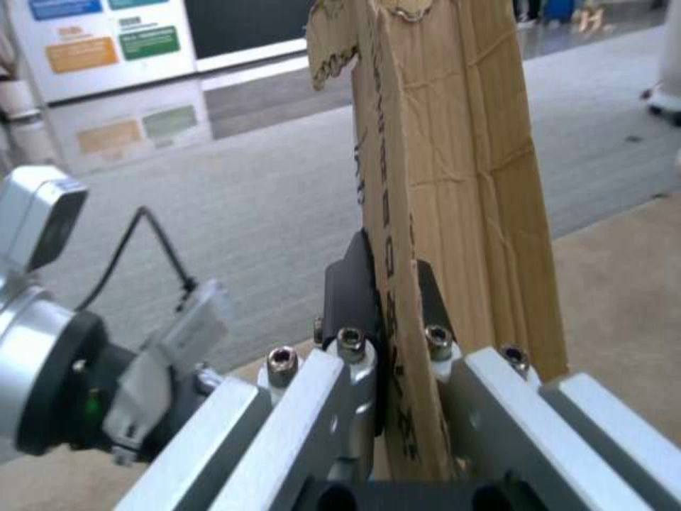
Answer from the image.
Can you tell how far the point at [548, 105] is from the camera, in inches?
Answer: 84.2
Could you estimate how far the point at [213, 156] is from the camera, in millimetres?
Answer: 2296
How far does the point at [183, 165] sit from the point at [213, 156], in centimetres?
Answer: 19.6
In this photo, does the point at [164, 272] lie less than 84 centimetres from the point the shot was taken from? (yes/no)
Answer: no
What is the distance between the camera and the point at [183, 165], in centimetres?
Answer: 225.8
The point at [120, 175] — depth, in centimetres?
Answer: 228.4
